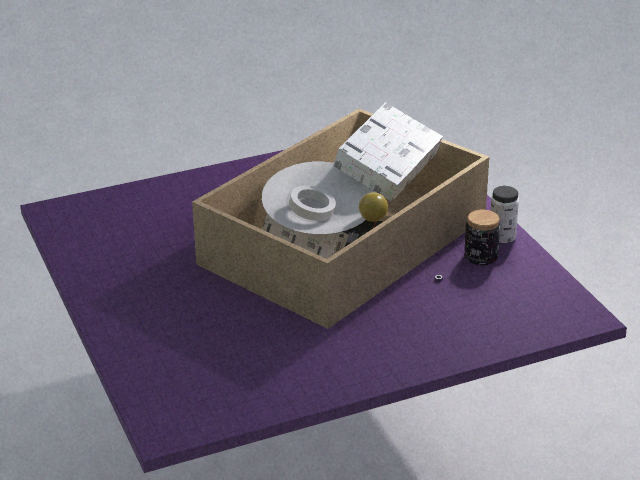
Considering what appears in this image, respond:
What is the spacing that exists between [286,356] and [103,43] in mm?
3354

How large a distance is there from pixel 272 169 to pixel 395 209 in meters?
0.334

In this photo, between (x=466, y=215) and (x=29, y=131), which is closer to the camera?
(x=466, y=215)

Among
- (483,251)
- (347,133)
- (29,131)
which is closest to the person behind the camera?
(483,251)

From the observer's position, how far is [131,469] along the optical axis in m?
3.688

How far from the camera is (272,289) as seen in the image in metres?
3.094

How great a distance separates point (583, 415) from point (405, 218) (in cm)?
106.3

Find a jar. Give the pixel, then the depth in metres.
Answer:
(506,212), 3.254 metres

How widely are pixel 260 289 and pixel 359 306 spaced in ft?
0.742

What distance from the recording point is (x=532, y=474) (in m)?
3.658

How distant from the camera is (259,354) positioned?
9.672ft

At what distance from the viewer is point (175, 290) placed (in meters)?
3.154

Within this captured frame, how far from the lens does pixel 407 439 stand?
3.781 meters

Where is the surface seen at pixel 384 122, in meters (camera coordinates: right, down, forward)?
(0.155, -0.282, 3.338)

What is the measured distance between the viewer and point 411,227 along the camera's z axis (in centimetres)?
315.0

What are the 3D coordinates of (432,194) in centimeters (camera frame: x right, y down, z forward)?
(25.6, -10.4, 317.2)

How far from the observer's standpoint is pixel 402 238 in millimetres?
3136
